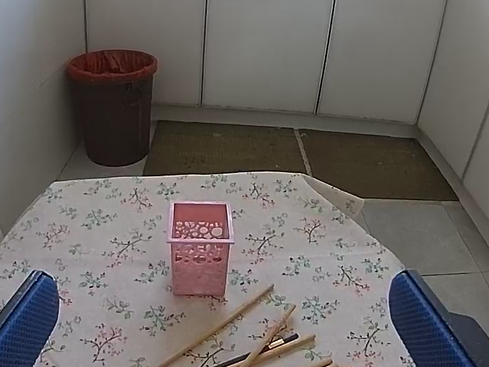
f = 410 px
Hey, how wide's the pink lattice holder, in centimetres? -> 6.9
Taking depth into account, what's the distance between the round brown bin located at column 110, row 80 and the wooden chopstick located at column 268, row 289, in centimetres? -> 73.3
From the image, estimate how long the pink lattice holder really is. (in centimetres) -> 12.0
